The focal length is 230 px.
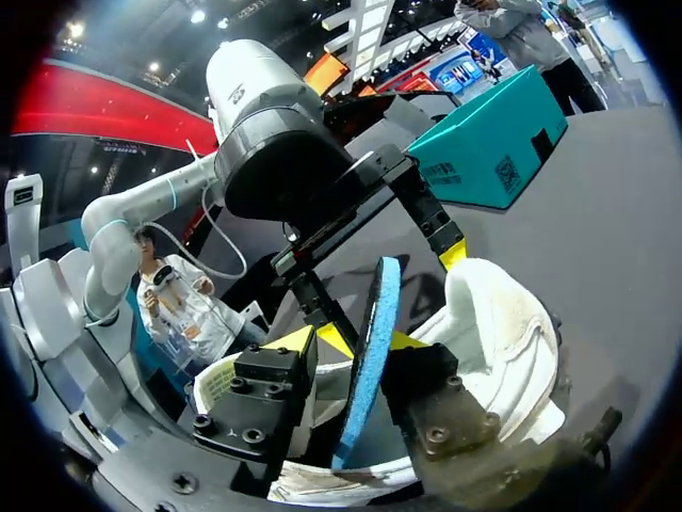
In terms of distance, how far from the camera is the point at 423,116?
62.3cm

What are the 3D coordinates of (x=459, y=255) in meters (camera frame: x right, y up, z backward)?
(0.068, -0.006, -0.124)

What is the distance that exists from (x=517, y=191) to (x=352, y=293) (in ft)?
1.188

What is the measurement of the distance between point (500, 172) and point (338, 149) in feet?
0.860

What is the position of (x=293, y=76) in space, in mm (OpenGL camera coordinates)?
(-48, 154, -160)

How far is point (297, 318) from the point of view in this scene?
56.6cm

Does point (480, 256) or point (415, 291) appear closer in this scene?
point (480, 256)

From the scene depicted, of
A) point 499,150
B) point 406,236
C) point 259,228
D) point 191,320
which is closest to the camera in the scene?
point 499,150

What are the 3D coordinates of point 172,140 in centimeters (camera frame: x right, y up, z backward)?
(-424.0, 256.7, -384.8)

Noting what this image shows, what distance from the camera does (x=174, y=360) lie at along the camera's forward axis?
1313mm

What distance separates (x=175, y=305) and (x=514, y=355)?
4.469 ft

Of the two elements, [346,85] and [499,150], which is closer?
[499,150]

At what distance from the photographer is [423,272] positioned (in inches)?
12.87

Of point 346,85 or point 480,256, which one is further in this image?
point 346,85

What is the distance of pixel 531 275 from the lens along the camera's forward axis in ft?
0.540

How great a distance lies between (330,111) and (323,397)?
2.638 metres

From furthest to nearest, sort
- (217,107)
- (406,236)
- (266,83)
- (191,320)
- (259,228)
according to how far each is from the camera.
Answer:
(259,228), (191,320), (406,236), (217,107), (266,83)

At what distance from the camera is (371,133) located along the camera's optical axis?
7.701 ft

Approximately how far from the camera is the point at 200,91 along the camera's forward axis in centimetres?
358.2

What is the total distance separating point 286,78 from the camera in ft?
0.495

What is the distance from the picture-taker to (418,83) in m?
5.059

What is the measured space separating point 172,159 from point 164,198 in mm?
6173

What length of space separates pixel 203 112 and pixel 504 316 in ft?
21.161
